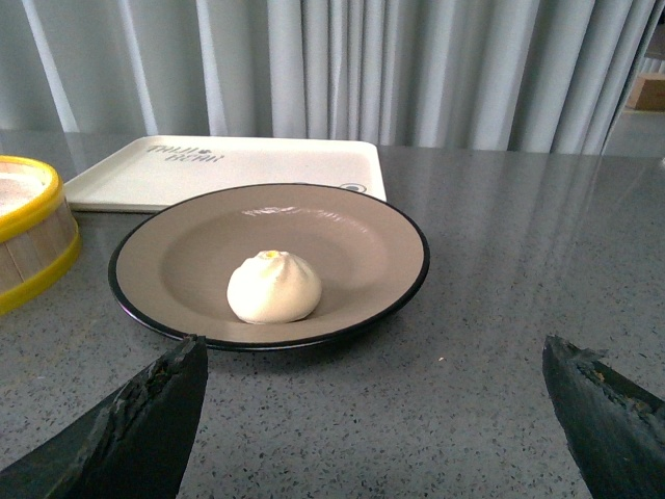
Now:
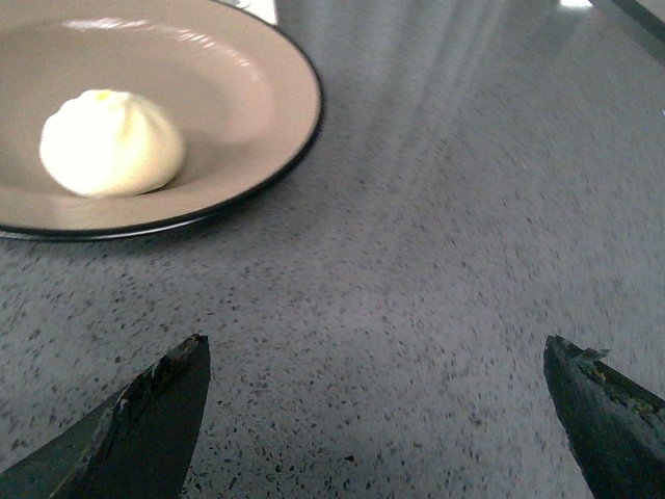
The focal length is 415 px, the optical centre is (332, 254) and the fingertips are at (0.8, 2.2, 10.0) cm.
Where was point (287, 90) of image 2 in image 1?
[397, 246]
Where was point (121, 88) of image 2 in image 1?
[280, 250]
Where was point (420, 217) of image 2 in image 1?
[523, 350]
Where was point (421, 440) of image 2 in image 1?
out of view
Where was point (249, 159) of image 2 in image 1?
[370, 297]
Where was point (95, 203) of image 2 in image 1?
[258, 327]
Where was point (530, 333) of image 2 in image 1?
out of view
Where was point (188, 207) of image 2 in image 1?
[324, 329]
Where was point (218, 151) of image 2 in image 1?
[345, 293]
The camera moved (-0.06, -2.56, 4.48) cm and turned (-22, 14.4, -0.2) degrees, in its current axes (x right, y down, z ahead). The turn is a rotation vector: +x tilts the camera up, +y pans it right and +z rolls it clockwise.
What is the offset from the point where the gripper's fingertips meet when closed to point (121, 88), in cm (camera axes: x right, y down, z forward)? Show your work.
Match in image 1: (280, 250)
Lens distortion: small, but the parallax is too slight for a reliable depth
Estimated depth ≈ 26.3 cm
Right of the camera ≈ -13.6 cm
Down from the camera ≈ -10.6 cm
From the fingertips = (right, down, depth) - fingertips = (-13.6, -10.6, 26.3) - (0.8, 2.2, 10.0) = (-14.4, -12.8, 16.3) cm
Would the fingertips close on that exact spot? no
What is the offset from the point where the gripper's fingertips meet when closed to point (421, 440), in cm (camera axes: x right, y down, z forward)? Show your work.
Match in image 1: out of view, so can't triangulate
Estimated depth ≈ 17.7 cm
Right of the camera = (x - centre x) * depth / focal length = (421 - 332) * 17.7 / 415 = 3.8 cm
Down from the camera = (y - centre y) * depth / focal length = (440 - 254) * 17.7 / 415 = 7.9 cm
From the fingertips = (right, down, depth) - fingertips = (3.8, 7.9, 17.7) - (0.8, 2.2, 10.0) = (3.0, 5.7, 7.7) cm
Would the fingertips close on that exact spot? no
